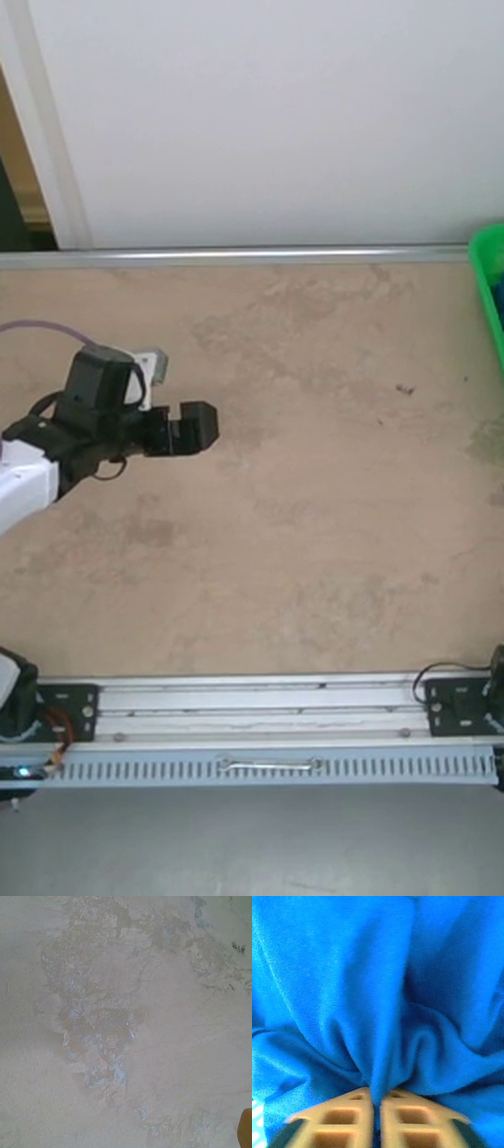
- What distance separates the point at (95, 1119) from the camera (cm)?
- approximately 22.0cm
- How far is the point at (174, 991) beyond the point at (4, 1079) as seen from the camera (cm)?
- approximately 11.5cm
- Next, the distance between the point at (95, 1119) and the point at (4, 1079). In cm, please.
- approximately 8.5cm
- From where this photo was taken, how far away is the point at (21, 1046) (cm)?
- approximately 20.4cm
